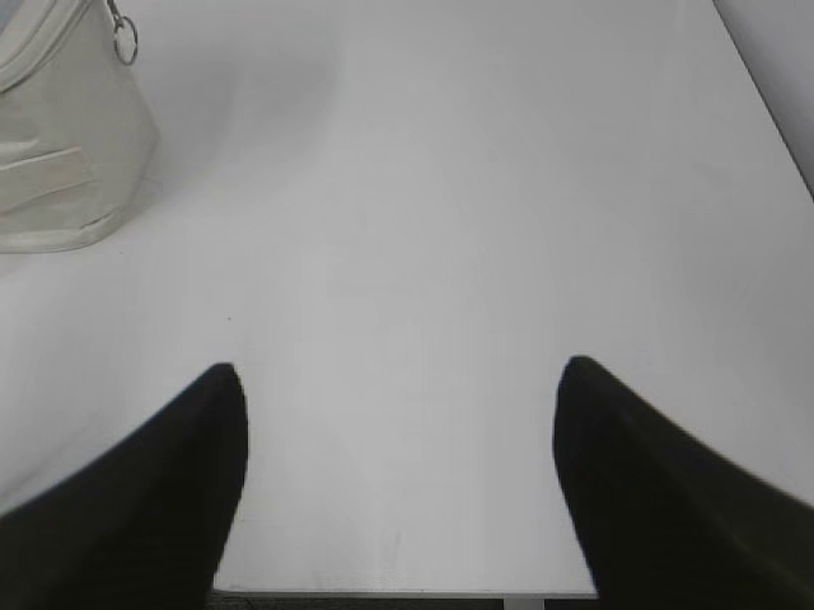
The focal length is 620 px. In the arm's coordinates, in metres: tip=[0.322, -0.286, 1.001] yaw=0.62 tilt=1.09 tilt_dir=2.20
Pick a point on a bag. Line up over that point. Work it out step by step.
Bag: at (56, 140)
Spot straight below the gripper: below the picture
Error right in the picture ~ -0.197 m
Error up in the picture ~ 0.237 m
Picture right, in the arm's axes = (cos(yaw), sin(yaw)) = (cos(0.62), sin(0.62)) = (0.814, 0.581)
Picture up, in the arm's axes = (-sin(yaw), cos(yaw)) = (-0.581, 0.814)
Move = error right * picture right + error up * picture up = -0.197 * (0.814, 0.581) + 0.237 * (-0.581, 0.814) = (-0.298, 0.078) m
Target = tip + move = (0.322, -0.286) + (-0.298, 0.078) = (0.024, -0.208) m
Length of the move = sqrt((-0.298)**2 + 0.078**2) = 0.308 m
Already lined up (within 0.02 m)? 0.308 >= 0.02, so no
